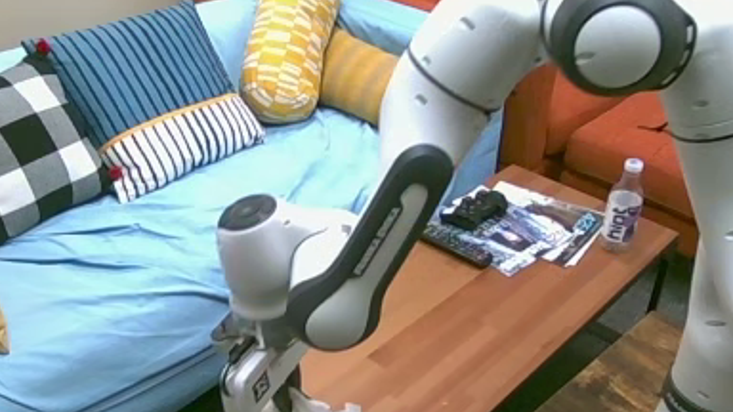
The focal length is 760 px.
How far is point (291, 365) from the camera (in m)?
0.974
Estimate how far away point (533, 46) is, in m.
0.727
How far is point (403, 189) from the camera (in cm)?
73.3
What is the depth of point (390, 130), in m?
0.748
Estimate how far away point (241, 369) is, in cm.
89.7
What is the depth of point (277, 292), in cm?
87.3
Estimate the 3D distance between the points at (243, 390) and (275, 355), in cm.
6.2
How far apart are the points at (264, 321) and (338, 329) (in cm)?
13.7
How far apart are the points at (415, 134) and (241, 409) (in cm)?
40.9
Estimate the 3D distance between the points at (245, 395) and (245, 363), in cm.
3.8
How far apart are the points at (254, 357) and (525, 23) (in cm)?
48.8
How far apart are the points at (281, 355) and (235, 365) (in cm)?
8.1
